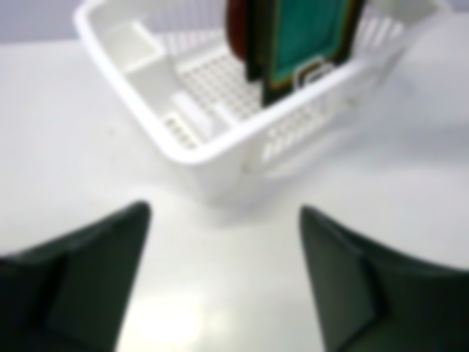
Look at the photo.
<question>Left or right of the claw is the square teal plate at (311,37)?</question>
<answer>right</answer>
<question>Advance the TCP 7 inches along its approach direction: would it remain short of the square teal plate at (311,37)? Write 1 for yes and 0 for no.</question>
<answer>1</answer>
